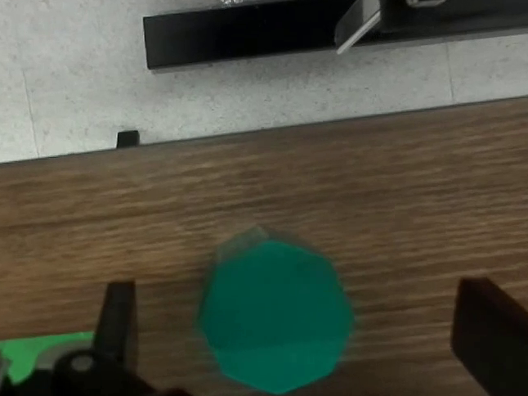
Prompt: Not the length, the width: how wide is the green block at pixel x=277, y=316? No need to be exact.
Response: 4 cm

